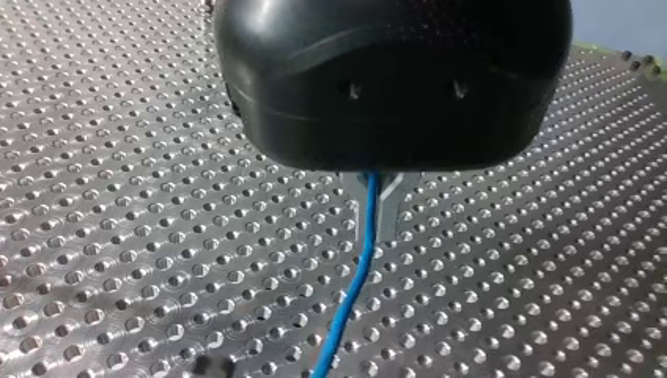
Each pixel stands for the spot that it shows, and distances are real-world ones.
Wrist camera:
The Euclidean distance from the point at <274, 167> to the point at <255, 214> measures 0.052 m.
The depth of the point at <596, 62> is 0.611 m.
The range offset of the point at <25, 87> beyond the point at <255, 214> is 0.052 m.
